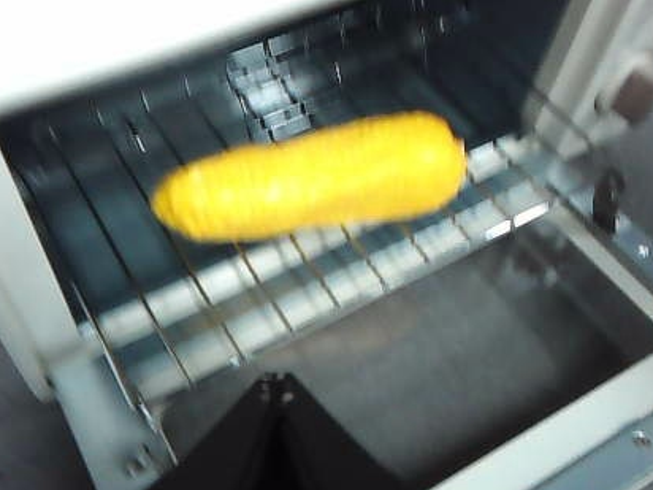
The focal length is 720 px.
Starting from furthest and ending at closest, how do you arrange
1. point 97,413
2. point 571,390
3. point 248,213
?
point 571,390 → point 97,413 → point 248,213

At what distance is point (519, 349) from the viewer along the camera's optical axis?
0.39m

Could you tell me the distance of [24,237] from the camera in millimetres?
236

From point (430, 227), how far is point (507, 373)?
0.09 metres

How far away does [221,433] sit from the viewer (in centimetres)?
10.3

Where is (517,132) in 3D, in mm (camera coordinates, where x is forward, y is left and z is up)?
(398, -102, 61)

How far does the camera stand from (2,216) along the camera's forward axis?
8.79 inches

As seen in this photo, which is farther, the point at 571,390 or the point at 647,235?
the point at 647,235

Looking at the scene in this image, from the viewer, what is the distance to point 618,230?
16.43 inches

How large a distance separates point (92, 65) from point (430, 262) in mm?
218

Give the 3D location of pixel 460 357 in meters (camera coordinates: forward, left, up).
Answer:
(0.383, -0.070, -0.059)

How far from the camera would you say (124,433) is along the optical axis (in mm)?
298

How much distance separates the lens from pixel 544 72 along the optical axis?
359 mm

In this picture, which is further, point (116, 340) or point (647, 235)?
point (647, 235)

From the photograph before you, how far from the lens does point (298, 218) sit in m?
0.29

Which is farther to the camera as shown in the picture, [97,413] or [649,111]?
[649,111]

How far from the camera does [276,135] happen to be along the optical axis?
16.52 inches

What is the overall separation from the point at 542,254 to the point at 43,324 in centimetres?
27.9

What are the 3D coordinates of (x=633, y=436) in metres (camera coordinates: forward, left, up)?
(0.319, -0.131, -0.082)

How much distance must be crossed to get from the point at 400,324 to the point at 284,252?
0.280ft

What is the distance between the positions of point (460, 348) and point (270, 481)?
290mm

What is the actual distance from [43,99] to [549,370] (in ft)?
0.94

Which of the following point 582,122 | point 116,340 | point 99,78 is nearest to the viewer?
point 99,78
